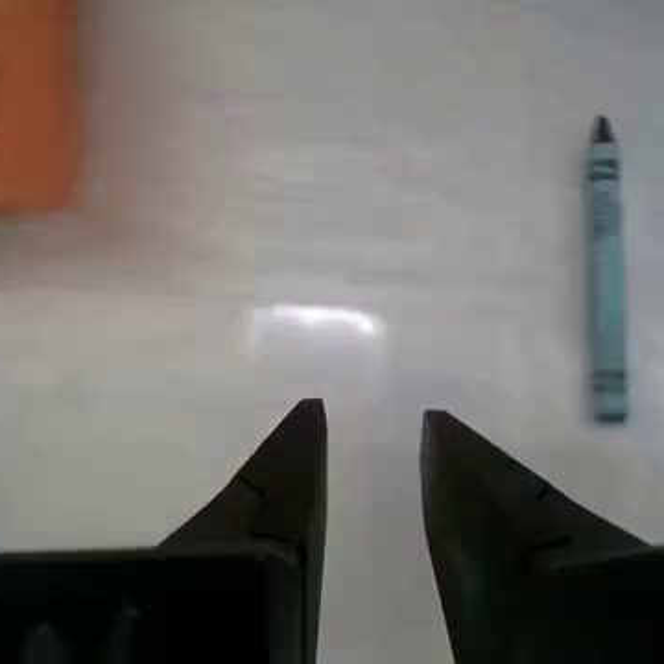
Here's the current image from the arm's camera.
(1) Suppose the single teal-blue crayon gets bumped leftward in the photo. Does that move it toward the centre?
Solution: yes
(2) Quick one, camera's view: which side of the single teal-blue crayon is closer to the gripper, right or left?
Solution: left
